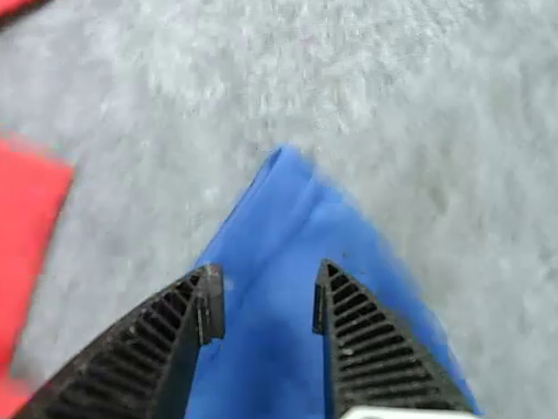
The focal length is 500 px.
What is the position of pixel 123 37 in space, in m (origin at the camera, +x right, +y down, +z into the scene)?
(-0.049, -0.055, 0.154)

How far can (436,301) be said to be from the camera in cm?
17.5

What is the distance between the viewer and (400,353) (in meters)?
0.097

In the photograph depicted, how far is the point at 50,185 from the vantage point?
14.0cm

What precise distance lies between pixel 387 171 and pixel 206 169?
0.064 meters

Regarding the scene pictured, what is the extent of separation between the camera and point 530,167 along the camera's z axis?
192 millimetres

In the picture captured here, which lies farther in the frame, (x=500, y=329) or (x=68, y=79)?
(x=500, y=329)

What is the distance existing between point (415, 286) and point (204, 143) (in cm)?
8.6

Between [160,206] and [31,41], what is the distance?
0.210 feet

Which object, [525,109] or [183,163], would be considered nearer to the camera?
[183,163]

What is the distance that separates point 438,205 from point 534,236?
0.038 metres

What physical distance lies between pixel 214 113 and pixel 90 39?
4.5cm

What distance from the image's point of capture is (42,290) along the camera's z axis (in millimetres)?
142

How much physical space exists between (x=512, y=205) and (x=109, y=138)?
14.2 centimetres

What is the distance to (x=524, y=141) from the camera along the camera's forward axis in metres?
0.193

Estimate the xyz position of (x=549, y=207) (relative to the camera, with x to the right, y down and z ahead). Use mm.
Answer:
(99, -1, 190)

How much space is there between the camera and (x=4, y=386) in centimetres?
13.5

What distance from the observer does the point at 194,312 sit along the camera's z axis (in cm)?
11.3

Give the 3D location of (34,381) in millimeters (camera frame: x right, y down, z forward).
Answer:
(-69, 49, 138)

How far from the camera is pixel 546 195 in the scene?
7.52 inches

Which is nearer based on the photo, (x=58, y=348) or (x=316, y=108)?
(x=58, y=348)
